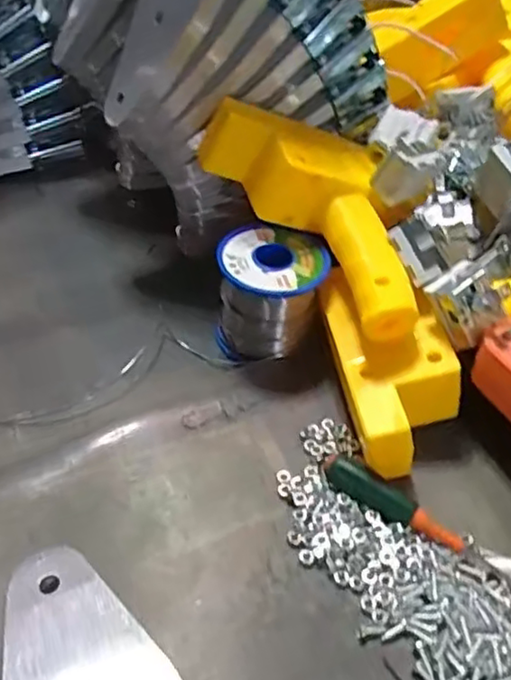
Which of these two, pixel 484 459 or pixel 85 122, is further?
pixel 85 122

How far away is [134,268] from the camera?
1.499 ft

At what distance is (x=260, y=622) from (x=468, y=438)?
15.1 centimetres

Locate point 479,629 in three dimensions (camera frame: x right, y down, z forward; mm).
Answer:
(97, 125, 295)

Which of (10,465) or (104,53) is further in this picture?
(104,53)

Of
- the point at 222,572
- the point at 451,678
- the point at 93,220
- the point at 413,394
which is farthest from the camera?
the point at 93,220

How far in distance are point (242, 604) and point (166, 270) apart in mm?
236

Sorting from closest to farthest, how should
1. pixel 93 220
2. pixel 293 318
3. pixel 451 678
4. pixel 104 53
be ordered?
pixel 451 678 < pixel 293 318 < pixel 104 53 < pixel 93 220

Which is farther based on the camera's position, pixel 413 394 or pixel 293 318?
pixel 293 318

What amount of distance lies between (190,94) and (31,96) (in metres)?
0.17

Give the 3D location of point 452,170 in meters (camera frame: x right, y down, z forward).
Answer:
(0.130, -0.112, 0.426)

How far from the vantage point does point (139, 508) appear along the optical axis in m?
0.33

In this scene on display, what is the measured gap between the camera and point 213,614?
0.980ft

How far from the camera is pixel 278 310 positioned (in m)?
0.38

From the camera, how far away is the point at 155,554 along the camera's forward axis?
31.4cm

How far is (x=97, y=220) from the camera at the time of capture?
0.50 m

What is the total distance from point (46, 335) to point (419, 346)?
228 mm

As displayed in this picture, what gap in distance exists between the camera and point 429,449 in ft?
1.22

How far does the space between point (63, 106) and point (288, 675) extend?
0.42m

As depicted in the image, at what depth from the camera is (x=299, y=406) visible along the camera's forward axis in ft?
1.27

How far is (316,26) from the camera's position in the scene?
0.38m

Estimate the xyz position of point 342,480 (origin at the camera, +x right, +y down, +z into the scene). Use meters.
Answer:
(0.045, 0.071, 0.343)

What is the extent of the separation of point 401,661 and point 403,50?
39.5 centimetres
